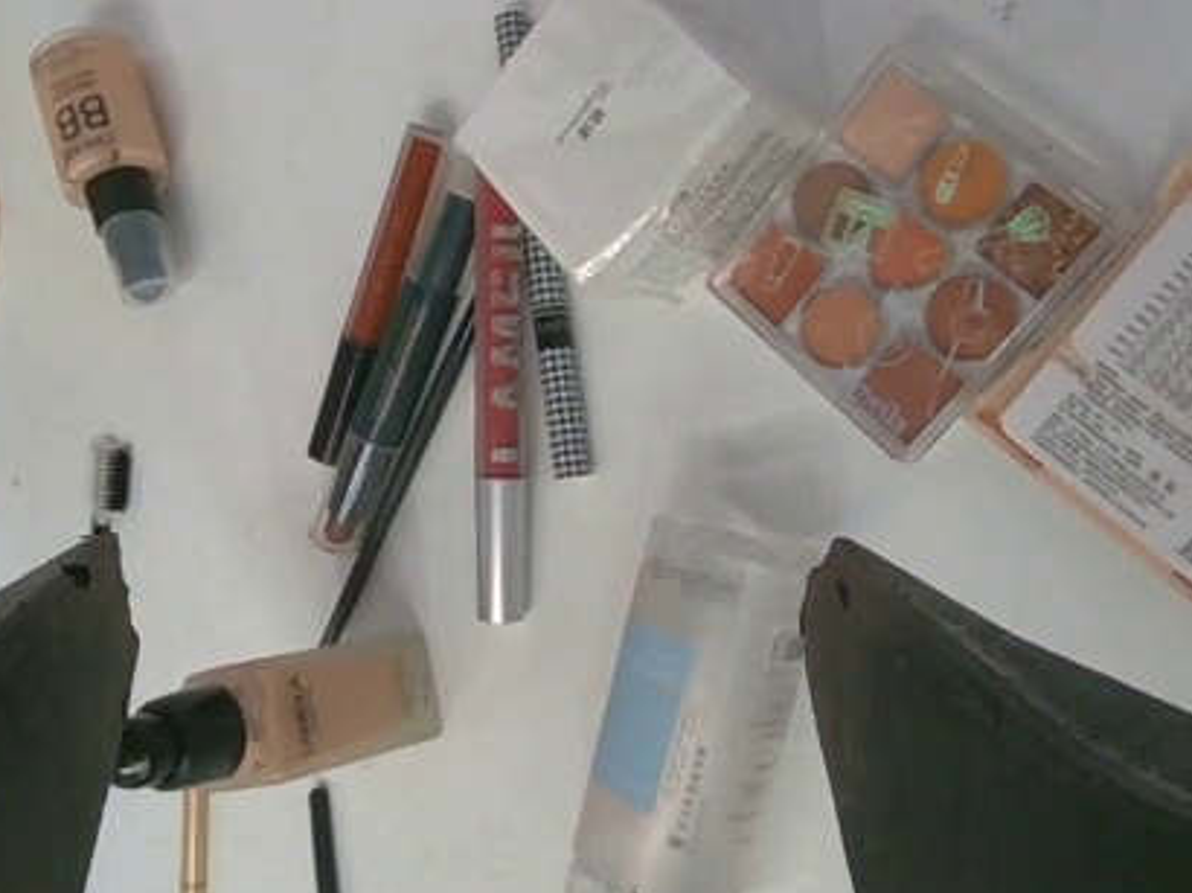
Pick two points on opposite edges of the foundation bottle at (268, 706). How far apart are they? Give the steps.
Physical span ≈ 3.0 cm
Edges: (260, 662), (284, 782)
Span in the image = √((284 − 260)² + (782 − 662)²) = 122 px
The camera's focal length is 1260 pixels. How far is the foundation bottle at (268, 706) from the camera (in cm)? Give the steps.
Depth = focal length × physical span / span in the image = 1260 × 3.0 / 122 = 31.0 cm
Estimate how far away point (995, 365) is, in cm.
26.3
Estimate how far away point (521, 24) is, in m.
0.344
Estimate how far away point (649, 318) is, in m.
0.323
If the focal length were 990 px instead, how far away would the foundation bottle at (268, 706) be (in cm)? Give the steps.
Depth = focal length × physical span / span in the image = 990 × 3.0 / 122 = 24.3 cm
